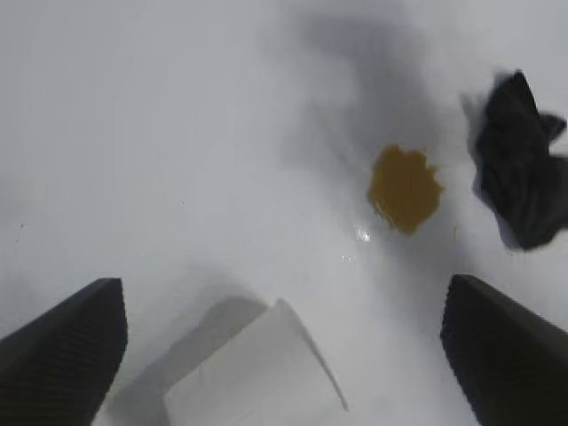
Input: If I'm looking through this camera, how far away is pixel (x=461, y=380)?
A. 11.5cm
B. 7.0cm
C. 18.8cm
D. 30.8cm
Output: A
